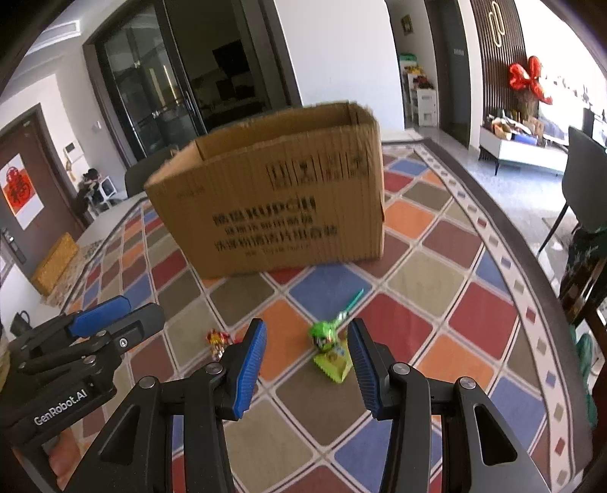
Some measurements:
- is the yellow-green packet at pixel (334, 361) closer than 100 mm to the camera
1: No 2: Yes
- 1
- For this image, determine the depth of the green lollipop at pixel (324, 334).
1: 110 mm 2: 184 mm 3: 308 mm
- 2
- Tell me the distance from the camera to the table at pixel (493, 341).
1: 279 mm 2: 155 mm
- 2
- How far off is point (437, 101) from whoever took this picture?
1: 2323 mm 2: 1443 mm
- 1
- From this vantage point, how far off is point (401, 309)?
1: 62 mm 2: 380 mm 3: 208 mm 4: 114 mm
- 3
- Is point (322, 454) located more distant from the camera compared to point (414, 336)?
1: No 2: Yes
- 1
